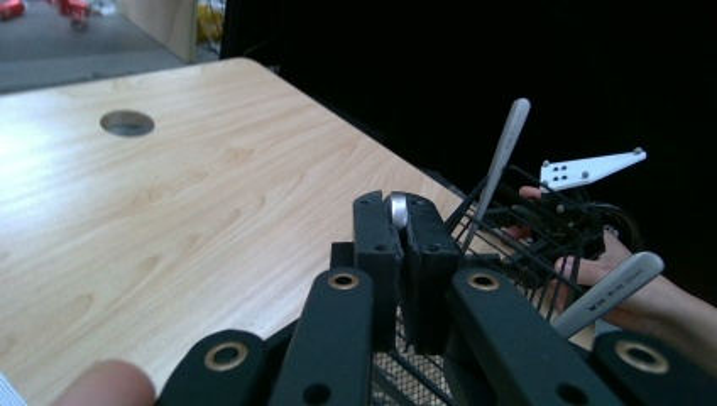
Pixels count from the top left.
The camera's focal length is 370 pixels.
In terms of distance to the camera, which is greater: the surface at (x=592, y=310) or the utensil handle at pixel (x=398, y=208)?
The surface at (x=592, y=310) is the more distant one.

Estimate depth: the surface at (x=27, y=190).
About 0.291 metres from the camera.

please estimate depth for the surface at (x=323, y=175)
The surface at (x=323, y=175) sits about 0.427 metres away.

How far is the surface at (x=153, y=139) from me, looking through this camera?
Depth: 0.379 metres.

